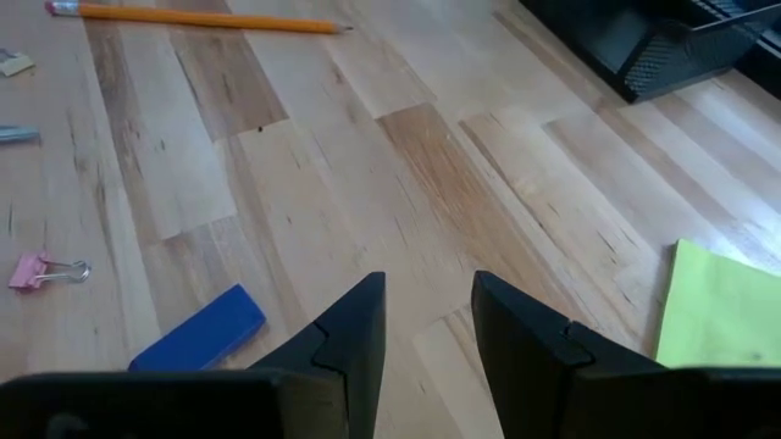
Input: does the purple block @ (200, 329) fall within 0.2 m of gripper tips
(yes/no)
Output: yes
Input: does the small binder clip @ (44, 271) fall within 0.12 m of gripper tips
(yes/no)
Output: no
